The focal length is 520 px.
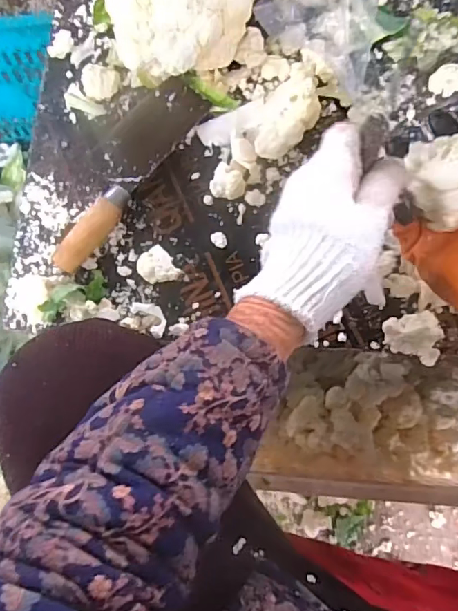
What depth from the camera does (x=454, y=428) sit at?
62.2cm

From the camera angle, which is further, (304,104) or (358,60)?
(358,60)

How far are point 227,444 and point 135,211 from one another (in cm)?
30.0

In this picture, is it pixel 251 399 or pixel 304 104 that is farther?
pixel 304 104

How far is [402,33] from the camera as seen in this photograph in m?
0.523

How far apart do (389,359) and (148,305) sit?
12.43 inches

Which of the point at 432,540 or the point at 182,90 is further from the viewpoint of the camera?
the point at 432,540

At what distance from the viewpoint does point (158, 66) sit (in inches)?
19.18

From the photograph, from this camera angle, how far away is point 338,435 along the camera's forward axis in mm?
569

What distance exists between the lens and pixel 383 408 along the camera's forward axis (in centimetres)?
62.8

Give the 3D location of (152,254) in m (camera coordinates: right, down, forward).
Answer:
(-0.072, -0.048, 0.486)

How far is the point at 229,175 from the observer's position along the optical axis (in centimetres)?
48.9

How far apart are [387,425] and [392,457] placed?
45 mm

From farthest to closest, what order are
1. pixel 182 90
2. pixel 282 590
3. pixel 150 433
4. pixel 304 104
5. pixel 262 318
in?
pixel 182 90, pixel 304 104, pixel 282 590, pixel 262 318, pixel 150 433

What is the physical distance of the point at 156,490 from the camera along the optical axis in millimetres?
259

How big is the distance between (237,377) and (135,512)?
0.275 ft

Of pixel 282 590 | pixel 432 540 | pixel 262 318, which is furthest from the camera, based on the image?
pixel 432 540

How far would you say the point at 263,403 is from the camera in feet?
0.969

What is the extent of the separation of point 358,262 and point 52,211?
1.101 feet

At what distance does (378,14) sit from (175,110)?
0.236 m

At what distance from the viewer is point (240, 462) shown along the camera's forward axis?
0.295 meters

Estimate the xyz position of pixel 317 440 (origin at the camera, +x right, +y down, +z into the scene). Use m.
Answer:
(0.099, 0.151, 0.581)

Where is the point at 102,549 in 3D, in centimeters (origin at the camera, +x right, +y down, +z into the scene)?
(-5.9, 11.3, 24.5)
